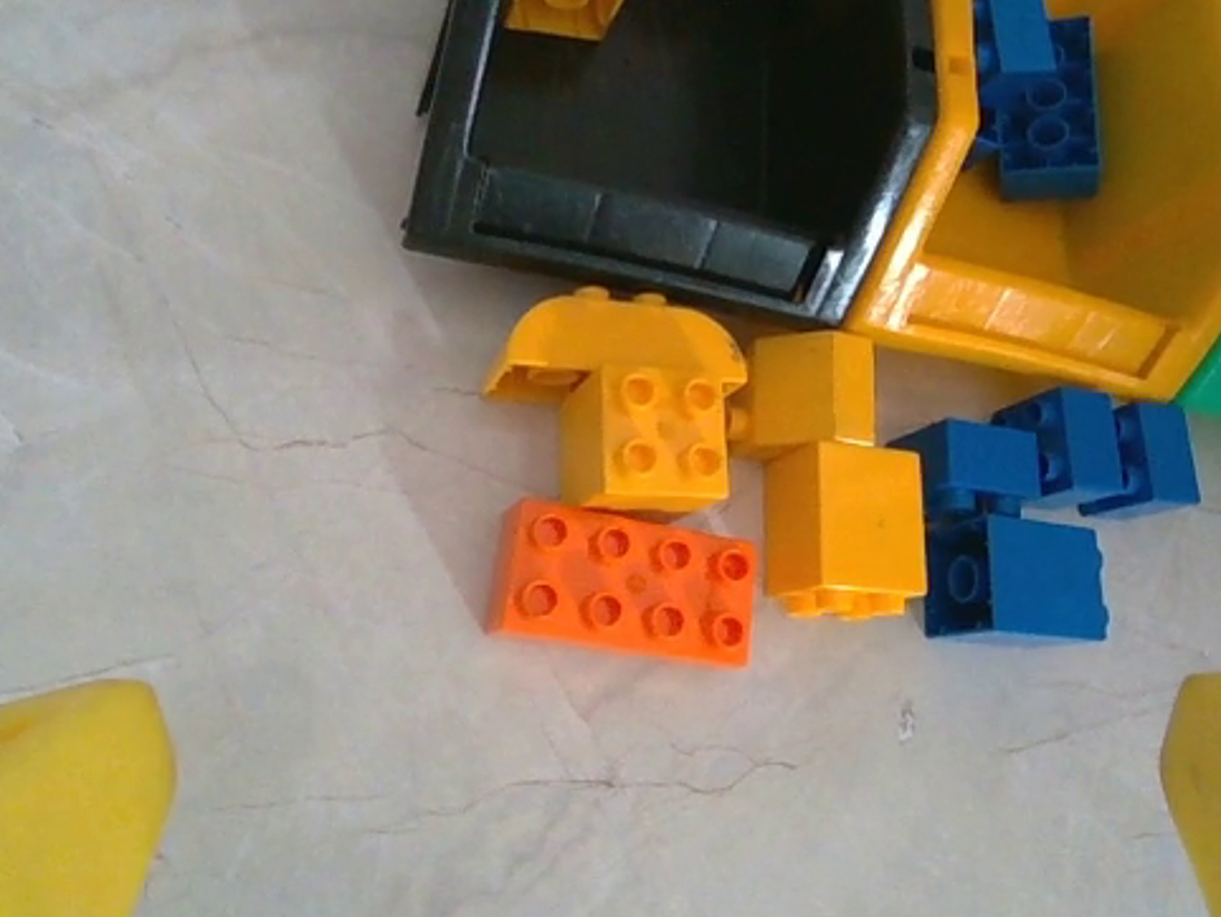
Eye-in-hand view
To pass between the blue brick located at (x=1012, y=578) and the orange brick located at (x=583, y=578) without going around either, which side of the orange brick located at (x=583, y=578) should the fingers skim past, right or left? right
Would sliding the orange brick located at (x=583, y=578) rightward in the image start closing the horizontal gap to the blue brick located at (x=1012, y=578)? yes
